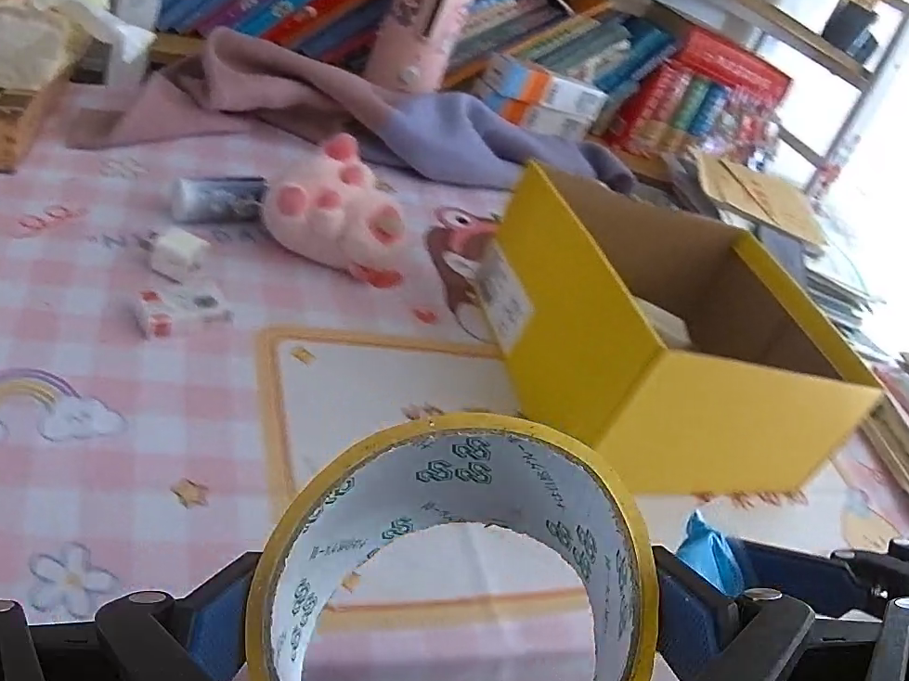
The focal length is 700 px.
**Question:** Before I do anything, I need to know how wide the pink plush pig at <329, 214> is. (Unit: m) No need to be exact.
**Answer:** Around 0.07 m, I'd say.

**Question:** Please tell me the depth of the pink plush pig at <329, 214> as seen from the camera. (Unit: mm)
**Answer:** Looks like 456 mm.

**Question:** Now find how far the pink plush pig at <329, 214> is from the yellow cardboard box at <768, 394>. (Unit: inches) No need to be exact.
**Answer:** Approximately 12 in.

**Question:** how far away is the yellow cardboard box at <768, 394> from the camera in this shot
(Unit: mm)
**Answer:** Roughly 398 mm.

